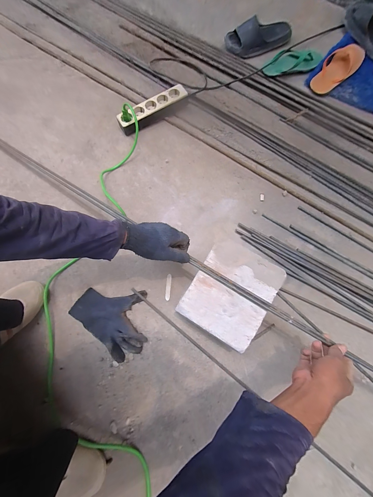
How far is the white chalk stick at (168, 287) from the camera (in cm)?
53.3
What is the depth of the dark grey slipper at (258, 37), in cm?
83.2
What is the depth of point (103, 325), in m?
0.476
